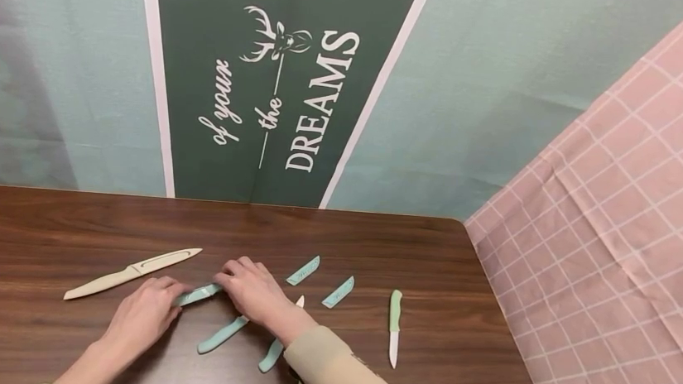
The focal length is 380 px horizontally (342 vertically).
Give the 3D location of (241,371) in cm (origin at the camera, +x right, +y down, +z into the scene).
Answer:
(-14.8, 29.7, 54.3)

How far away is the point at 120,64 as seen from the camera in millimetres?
478

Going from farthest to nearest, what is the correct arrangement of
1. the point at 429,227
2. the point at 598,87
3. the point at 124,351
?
the point at 429,227, the point at 598,87, the point at 124,351

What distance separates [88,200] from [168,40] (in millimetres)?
394

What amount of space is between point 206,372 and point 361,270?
1.094 feet

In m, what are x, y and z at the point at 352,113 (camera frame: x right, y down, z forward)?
(0.015, -0.137, 0.617)

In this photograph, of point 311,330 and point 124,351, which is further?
point 311,330

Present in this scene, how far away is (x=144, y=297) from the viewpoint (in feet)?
1.551

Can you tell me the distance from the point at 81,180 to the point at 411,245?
2.150ft

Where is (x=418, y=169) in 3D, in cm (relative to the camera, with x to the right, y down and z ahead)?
(14.7, -4.7, 77.0)

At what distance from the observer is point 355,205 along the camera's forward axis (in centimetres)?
82.8

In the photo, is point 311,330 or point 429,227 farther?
point 429,227

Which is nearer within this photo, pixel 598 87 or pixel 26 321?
pixel 26 321

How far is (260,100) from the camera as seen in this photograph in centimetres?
55.9

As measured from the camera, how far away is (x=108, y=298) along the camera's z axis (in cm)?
54.4

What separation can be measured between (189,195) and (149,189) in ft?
0.251

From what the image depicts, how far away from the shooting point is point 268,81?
53.0cm

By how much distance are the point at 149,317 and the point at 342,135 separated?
1.389 ft

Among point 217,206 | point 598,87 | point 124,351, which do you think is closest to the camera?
point 124,351

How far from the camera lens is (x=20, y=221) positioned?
58.7cm

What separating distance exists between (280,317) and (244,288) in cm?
6.9

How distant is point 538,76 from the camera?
0.609 m

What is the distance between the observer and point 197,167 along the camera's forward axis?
666 mm
